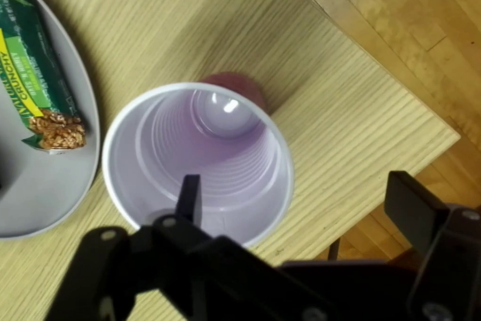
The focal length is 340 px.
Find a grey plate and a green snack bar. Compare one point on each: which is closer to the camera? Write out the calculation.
Grey plate: pixel (45, 181), depth ≈ 31.5 cm
Green snack bar: pixel (1, 2), depth ≈ 22.6 cm
Compare the depths: 22.6 < 31.5
Closer to the camera: green snack bar
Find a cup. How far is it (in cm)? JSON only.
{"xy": [195, 128], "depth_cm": 26.0}
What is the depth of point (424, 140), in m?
0.262
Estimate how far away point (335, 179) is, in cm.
28.4
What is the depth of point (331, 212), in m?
0.297
